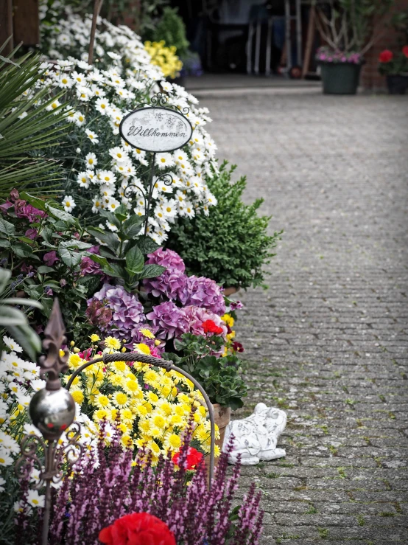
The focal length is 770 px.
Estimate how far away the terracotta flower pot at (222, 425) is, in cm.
323.6
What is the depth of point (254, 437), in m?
3.506
